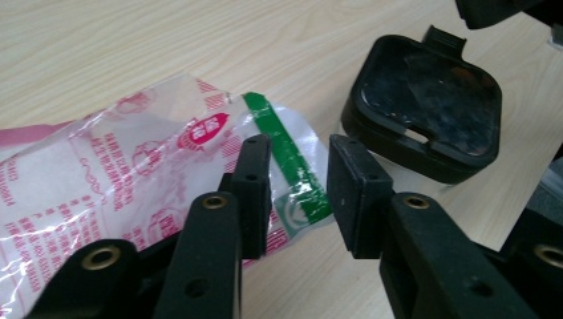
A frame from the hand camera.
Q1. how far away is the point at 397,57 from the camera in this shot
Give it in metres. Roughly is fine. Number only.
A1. 0.15

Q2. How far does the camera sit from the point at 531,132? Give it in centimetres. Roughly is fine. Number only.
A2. 27

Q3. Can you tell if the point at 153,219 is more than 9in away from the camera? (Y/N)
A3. N

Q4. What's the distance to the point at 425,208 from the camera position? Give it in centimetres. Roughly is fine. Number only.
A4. 7

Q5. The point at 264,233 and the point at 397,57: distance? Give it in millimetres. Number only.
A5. 125

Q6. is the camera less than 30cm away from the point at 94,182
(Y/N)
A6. Y

